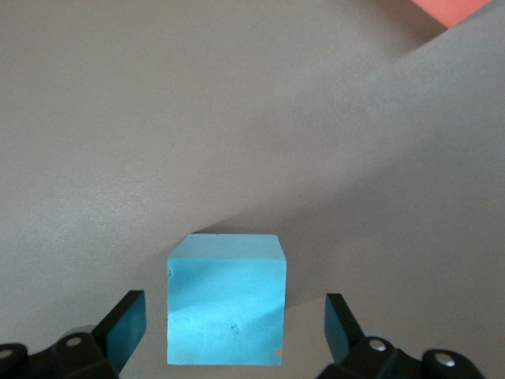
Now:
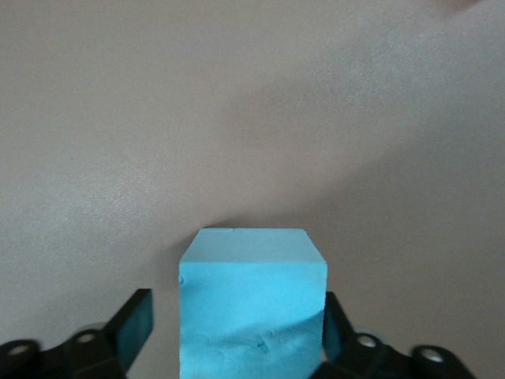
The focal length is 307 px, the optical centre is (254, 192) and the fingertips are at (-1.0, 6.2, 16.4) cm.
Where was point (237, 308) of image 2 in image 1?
[215, 296]
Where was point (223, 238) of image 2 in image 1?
[206, 241]
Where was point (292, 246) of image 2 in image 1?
[262, 247]
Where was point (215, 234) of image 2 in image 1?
[200, 238]
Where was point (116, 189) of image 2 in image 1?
[117, 200]
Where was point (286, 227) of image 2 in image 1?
[262, 232]
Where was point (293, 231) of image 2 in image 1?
[266, 236]
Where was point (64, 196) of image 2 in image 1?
[73, 205]
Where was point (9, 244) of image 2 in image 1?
[26, 246]
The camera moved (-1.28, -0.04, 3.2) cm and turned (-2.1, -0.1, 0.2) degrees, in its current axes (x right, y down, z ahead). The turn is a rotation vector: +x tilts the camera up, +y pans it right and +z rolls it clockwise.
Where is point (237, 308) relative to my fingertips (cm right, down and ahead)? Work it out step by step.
In image 1: (215, 296)
Lens distortion: small
Without the rotation = (215, 296) rotated by (2.1, 0.1, -0.2) degrees = (216, 284)
Parallax in y = 284 - 308 = -24 px
Pixels from centre = 284 - 192 = 92 px
Depth = (focal length * move down - pixels from centre * move ahead) / parallax = (307 * (-0.04) - 92 * 3.2) / (-24) = (-12.28 - 294.4) / (-24) = -306.68 / (-24) = 12.8 cm
Right of the camera = (x - centre x) * depth / focal length = (237 - 254) * 12.8 / 307 = -0.7 cm
Down from the camera = (y - centre y) * depth / focal length = (308 - 192) * 12.8 / 307 = 4.8 cm
Offset = (right, down, depth) - fingertips = (-0.7, 4.8, 12.8) - (-1.0, 6.2, 16.4) = (0.3, -1.4, -3.6) cm
Between the fingers? maybe
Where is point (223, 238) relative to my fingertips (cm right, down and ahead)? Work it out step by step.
In image 1: (206, 241)
Lens distortion: small
Without the rotation = (206, 241) rotated by (2.1, 0.1, -0.2) degrees = (207, 230)
Parallax in x = 207 - 223 = -16 px
Pixels from centre = 207 - 254 = -47 px
Depth = (focal length * move right - pixels from centre * move ahead) / parallax = (307 * (-1.28) - (-47) * 3.2) / (-16) = (-392.96 - (-150.4)) / (-16) = -242.56 / (-16) = 15.2 cm
Right of the camera = (x - centre x) * depth / focal length = (223 - 254) * 15.2 / 307 = -1.5 cm
Down from the camera = (y - centre y) * depth / focal length = (238 - 192) * 15.2 / 307 = 2.3 cm
Offset = (right, down, depth) - fingertips = (-1.5, 2.3, 15.2) - (-1.0, 6.2, 16.4) = (-0.5, -3.9, -1.2) cm
Between the fingers? no
